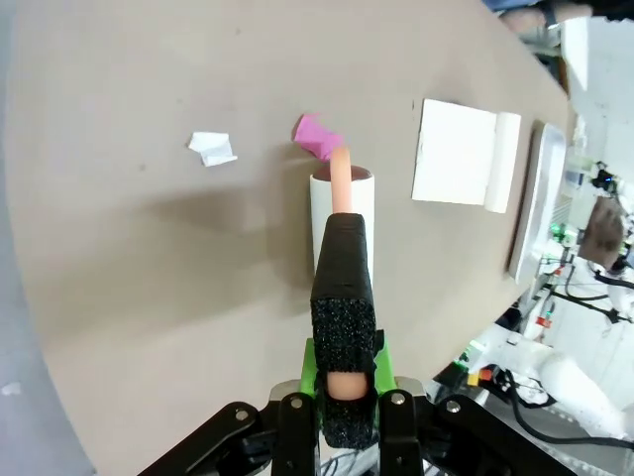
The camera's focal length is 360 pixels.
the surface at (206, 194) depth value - 209 millimeters.
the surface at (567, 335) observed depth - 3123 millimeters.
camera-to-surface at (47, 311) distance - 157 millimeters.
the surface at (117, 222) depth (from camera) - 175 millimeters.
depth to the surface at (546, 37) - 982 millimeters.
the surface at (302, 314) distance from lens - 298 millimeters.
